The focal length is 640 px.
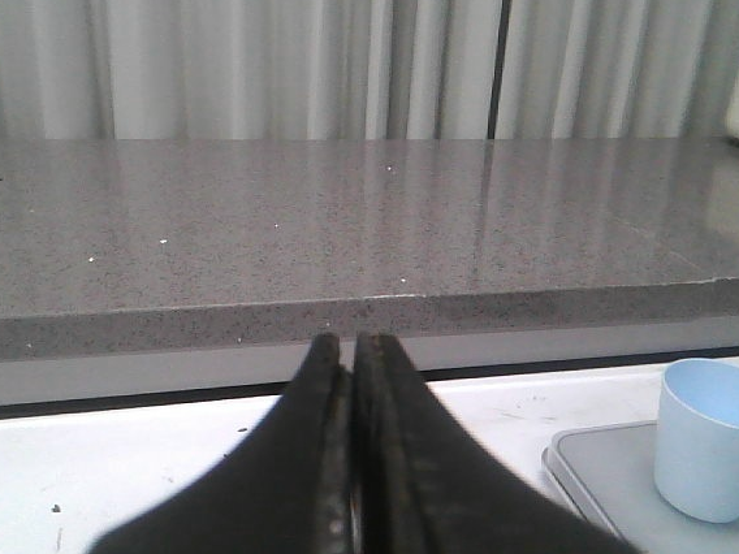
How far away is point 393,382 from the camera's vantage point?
0.101 m

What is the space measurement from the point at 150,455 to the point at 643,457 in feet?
1.224

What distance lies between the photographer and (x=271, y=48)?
106.1 centimetres

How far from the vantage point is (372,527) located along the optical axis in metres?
0.085

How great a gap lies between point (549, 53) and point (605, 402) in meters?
0.776

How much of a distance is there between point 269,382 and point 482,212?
1.159 feet

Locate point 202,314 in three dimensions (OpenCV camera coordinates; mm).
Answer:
(-142, 31, 544)

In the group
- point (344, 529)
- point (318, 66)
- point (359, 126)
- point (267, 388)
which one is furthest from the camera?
point (359, 126)

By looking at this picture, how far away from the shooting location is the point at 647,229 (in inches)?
29.81

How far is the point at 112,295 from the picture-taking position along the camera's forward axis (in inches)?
21.81

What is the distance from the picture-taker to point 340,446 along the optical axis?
86mm

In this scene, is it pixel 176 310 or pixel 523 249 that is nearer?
pixel 176 310

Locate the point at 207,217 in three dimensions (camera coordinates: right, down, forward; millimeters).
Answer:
(-188, -69, 735)

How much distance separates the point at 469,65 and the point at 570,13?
202mm

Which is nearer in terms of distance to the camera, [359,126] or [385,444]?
[385,444]

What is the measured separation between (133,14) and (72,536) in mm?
803

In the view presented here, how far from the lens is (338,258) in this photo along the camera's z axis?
0.645 m

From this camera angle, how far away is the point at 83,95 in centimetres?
103.2

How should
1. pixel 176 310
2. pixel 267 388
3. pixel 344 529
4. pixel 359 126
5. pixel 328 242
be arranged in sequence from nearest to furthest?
pixel 344 529
pixel 176 310
pixel 267 388
pixel 328 242
pixel 359 126

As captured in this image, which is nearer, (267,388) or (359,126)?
(267,388)

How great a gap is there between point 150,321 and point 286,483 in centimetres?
49.9

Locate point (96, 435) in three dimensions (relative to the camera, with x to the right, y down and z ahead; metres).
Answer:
(-0.223, 0.129, 0.533)

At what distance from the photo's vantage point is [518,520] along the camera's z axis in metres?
0.066
